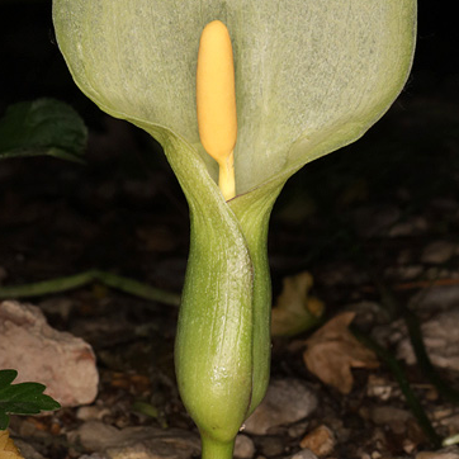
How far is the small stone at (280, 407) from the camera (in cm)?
69.8
